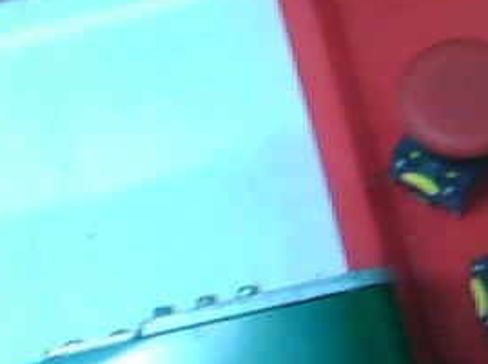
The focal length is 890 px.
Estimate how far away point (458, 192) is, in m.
0.301
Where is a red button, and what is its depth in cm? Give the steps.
Position in the image: (465, 95)
Edges: (463, 40), (463, 158)
Size in the image = 158 - 40 = 118 px
True size ≈ 3.6 cm
Distance from the camera = focal length · true size / size in the image = 890 · 3.6 / 118 = 27.2 cm
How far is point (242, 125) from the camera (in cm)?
36.3
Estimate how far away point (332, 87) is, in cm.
32.6
